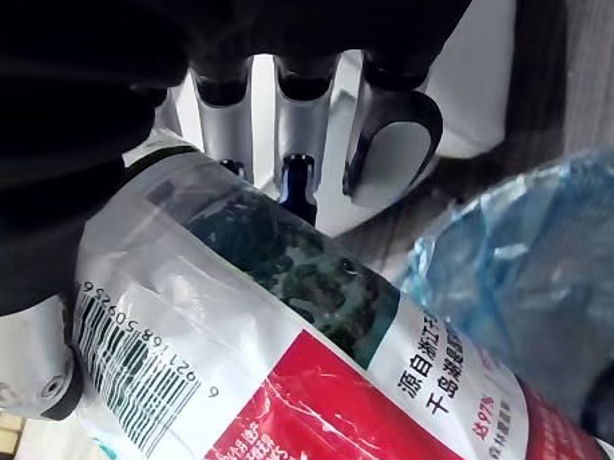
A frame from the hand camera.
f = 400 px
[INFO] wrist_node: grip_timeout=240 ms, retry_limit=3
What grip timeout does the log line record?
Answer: The log line records a grip timeout of 240 ms.
what is distance of the surface at [198, 232] to the camera
Use inches.
Answer: I'd say 2.9 inches.
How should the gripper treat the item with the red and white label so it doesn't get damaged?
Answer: Hold it with a gentle, even grip, since squeezing too hard could crush or dent it.
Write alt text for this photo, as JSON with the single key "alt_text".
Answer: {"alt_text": "Close-up of a robotic hand by a bottle with a red and white label, with a translucent blue plastic bag to the right."}
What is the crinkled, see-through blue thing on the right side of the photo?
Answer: A thin plastic bag
